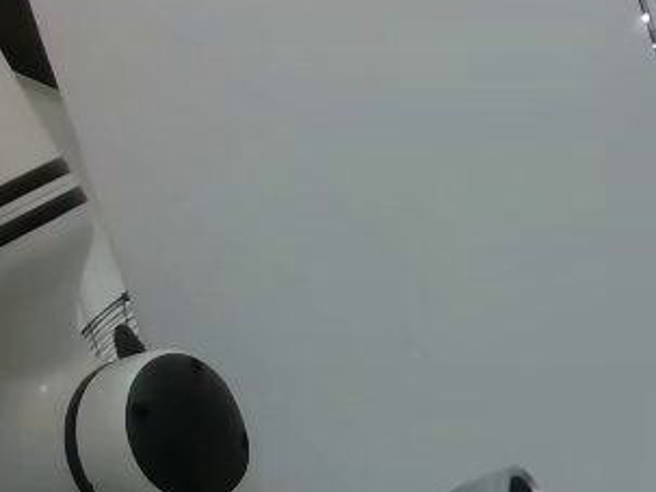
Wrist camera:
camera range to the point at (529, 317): 867 mm.
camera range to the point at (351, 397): 904 mm.
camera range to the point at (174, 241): 941 mm.
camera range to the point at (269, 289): 922 mm.
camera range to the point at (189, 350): 938 mm.
